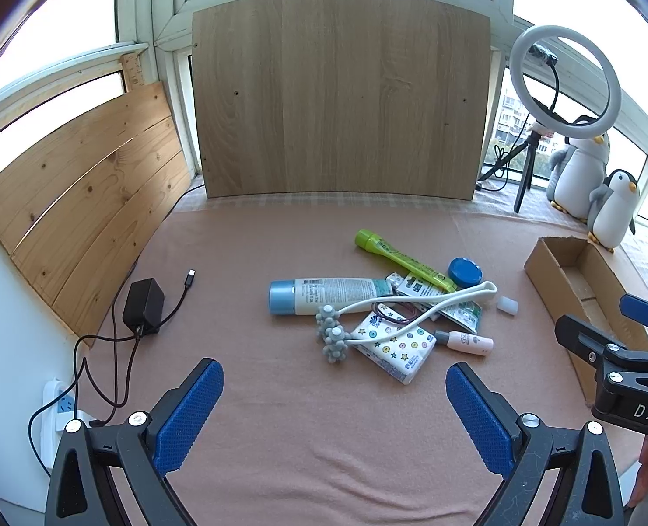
<question>How far away does the point at <305, 426> sit from the point where this was shot?
A: 21.5 centimetres
B: 39.8 centimetres</question>
<answer>A</answer>
<question>What is the true 3D distance from the point at <278, 195> to the point at <228, 457>?
A: 43.8 centimetres
B: 21.6 centimetres</question>
<answer>A</answer>
<question>In this picture, how far from the camera is the point at <135, 388>?
A: 23.3 centimetres
B: 8.9 centimetres
C: 14.4 centimetres
D: 37.7 centimetres</question>
<answer>A</answer>
<question>What's the depth of the point at <228, 457> in this frame?
A: 19.0 centimetres
B: 38.1 centimetres</question>
<answer>A</answer>
<question>I'm trying to tell which is farther from the camera, the point at <278, 195> or the point at <560, 312>.
A: the point at <278, 195>
B: the point at <560, 312></question>
<answer>A</answer>
<question>Going by depth from the camera, is the point at <133, 112> the nearer one relative to the point at <471, 181>?
A: Yes
B: No</question>
<answer>A</answer>
